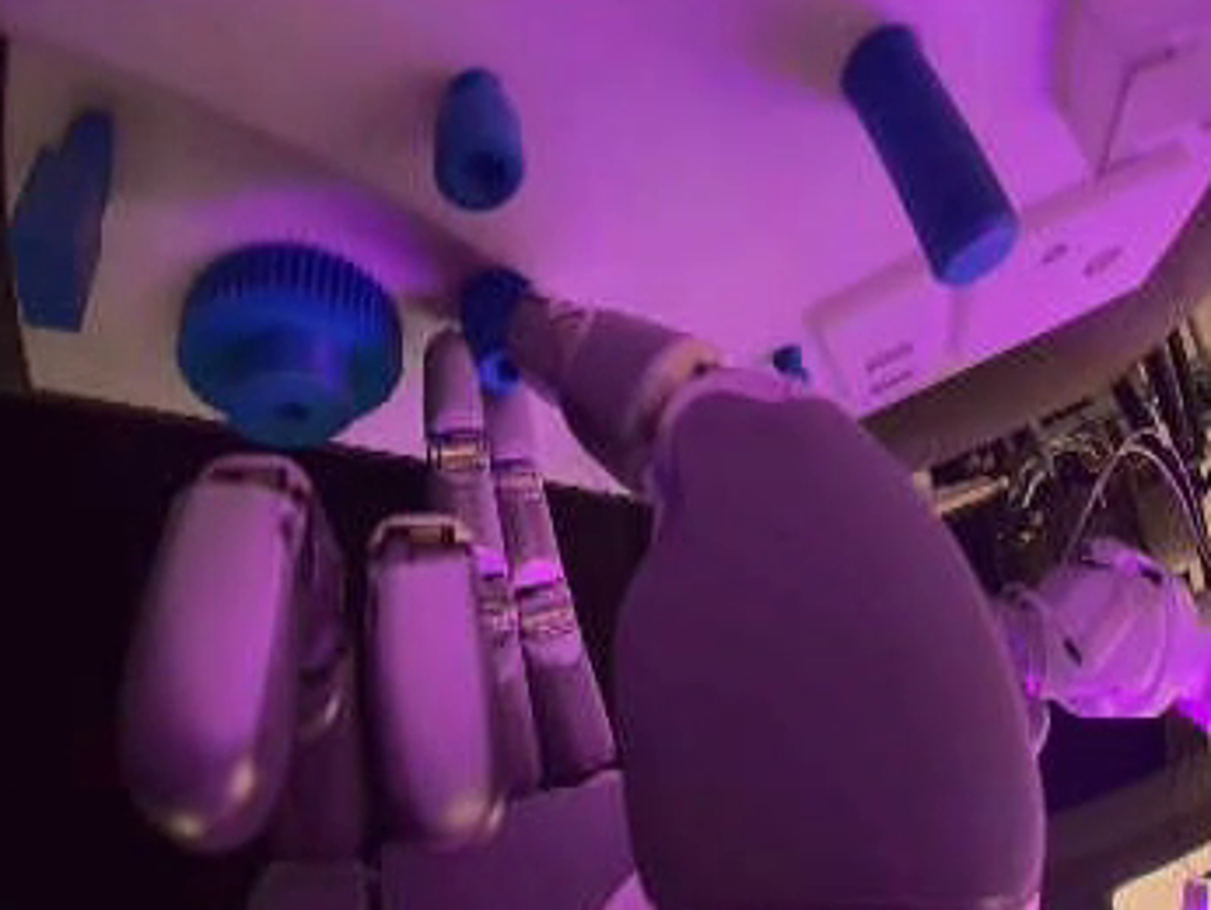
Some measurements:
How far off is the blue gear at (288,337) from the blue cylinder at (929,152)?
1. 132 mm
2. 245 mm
1.

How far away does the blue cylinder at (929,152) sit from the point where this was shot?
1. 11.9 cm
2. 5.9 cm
2.

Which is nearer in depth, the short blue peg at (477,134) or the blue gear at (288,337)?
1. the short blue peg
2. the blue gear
1.

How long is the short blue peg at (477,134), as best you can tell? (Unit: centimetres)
2.0 cm

